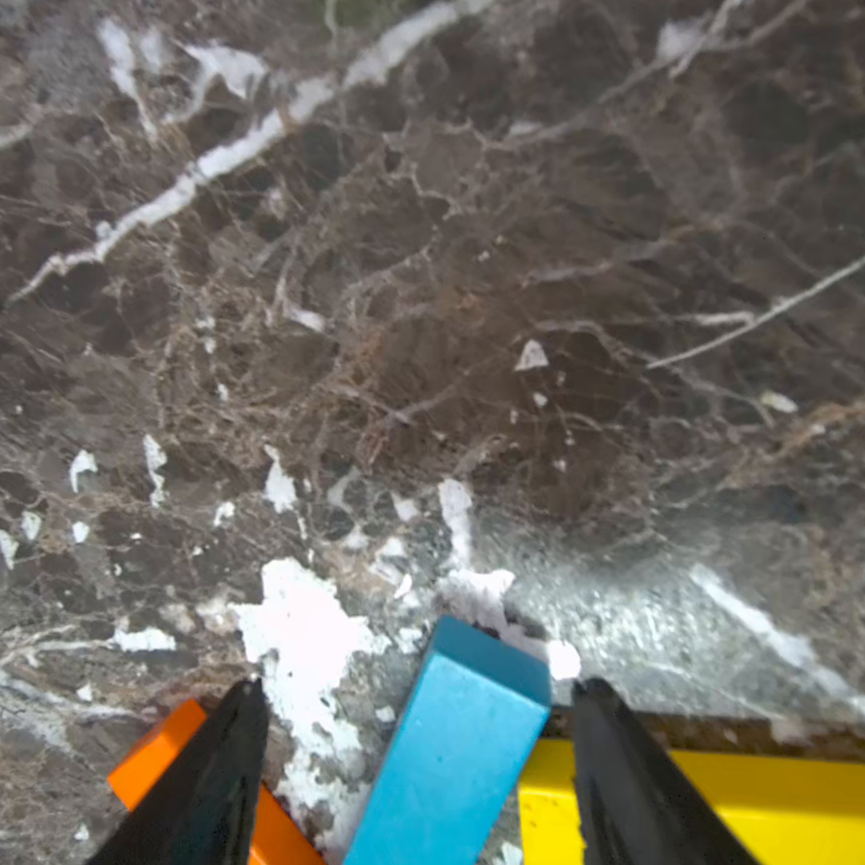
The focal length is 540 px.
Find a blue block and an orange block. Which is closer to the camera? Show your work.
Blue block: at (477, 712), depth ≈ 12.0 cm
Orange block: at (285, 846), depth ≈ 15.3 cm
Comparison: 12.0 < 15.3
Answer: blue block
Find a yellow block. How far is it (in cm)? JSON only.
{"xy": [830, 822], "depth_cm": 10.9}
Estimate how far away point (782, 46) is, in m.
0.10
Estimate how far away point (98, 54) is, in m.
0.13
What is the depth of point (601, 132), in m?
0.11
